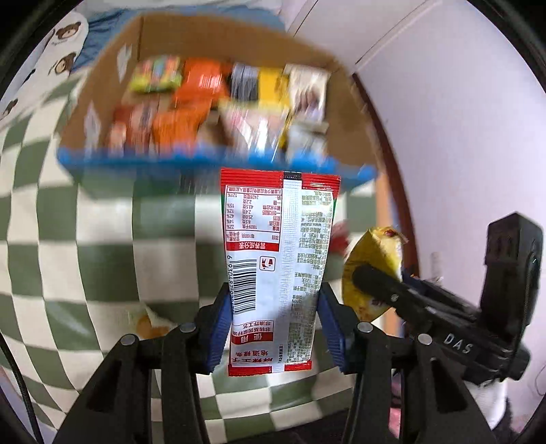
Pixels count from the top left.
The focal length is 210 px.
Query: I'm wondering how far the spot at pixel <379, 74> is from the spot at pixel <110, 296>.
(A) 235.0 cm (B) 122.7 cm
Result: A
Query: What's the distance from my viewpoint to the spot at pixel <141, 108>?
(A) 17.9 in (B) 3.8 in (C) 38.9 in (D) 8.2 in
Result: D
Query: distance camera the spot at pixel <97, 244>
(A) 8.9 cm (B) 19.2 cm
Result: B
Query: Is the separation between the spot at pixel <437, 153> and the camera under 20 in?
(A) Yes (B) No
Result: B
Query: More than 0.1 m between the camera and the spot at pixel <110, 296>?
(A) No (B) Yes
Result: B
